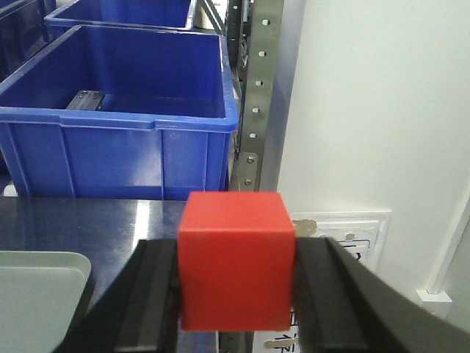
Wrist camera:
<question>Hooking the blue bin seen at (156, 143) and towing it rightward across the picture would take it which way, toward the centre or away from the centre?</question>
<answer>Toward the centre</answer>
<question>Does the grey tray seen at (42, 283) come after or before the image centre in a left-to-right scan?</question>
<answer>Before</answer>
